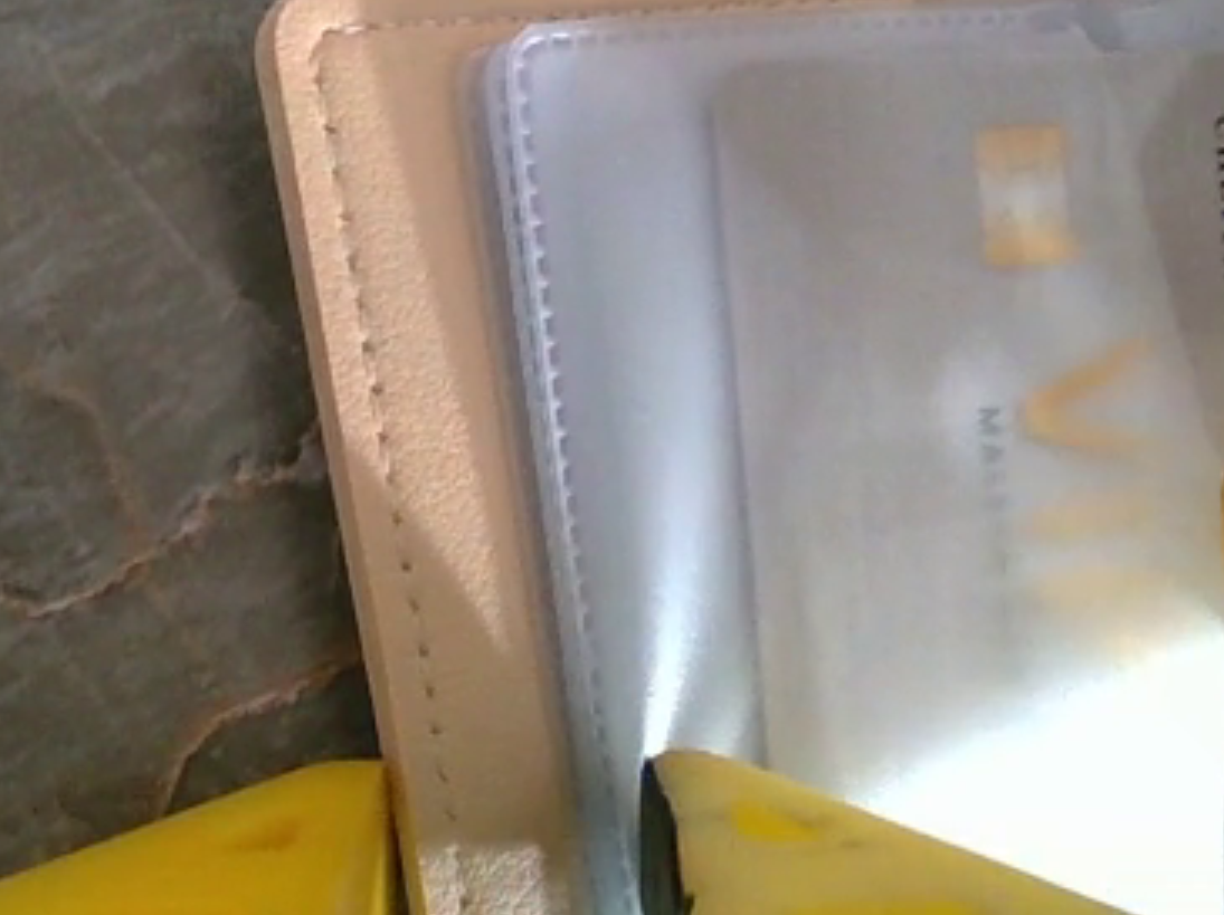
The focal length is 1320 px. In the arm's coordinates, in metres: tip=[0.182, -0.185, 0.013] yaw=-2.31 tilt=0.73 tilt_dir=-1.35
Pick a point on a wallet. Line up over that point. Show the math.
Wallet: pixel (377, 403)
Going straight down, the gripper lands at: (523, 829)
Error right in the image ≈ -0.012 m
Error up in the image ≈ 0.030 m
Image right, in the arm's axes = (cos(yaw), sin(yaw)) = (cos(-2.31), sin(-2.31)) = (-0.674, -0.739)
Image up, in the arm's axes = (-sin(yaw), cos(yaw)) = (0.739, -0.674)
Move = error right × image right + error up × image up = -0.012 × (-0.674, -0.739) + 0.030 × (0.739, -0.674) = (0.030, -0.011) m
New position = tip + move = (0.182, -0.185) + (0.030, -0.011) = (0.212, -0.196) m
Length of the move = √(0.030² + (-0.011)²) = 0.032 m
Lined up before the move (within 0.02 m)? 0.032 ≥ 0.02, so no
